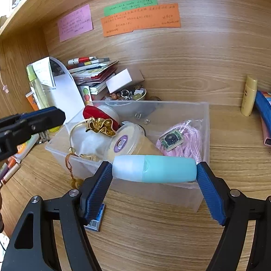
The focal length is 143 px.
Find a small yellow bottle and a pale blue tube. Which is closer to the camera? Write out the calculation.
Small yellow bottle: pixel (249, 95), depth ≈ 28.0 cm
Pale blue tube: pixel (154, 168), depth ≈ 11.1 cm
Compare the depths: 11.1 < 28.0
Closer to the camera: pale blue tube
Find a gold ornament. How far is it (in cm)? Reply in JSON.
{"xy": [100, 126], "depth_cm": 20.2}
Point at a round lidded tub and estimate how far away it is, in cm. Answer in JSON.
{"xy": [124, 139], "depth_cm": 19.1}
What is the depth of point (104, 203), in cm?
19.1
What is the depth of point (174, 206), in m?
0.179
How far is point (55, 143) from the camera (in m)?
0.218
